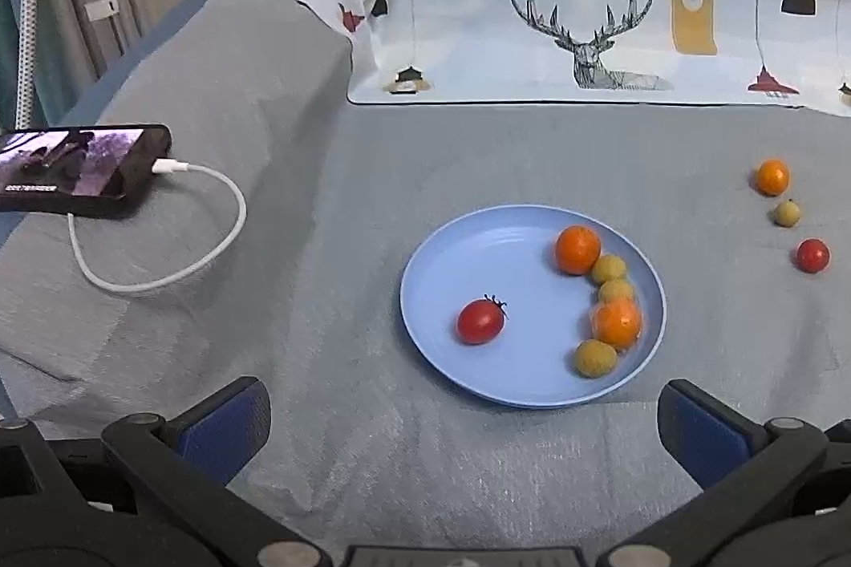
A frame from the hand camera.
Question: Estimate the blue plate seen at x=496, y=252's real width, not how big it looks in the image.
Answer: Close to 7.7 inches.

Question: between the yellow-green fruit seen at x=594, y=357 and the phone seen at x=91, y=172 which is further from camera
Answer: The yellow-green fruit is the farther one.

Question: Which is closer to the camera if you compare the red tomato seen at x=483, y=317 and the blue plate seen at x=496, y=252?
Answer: That would be the red tomato.

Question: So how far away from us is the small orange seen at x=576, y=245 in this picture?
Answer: It's 18.1 inches away.

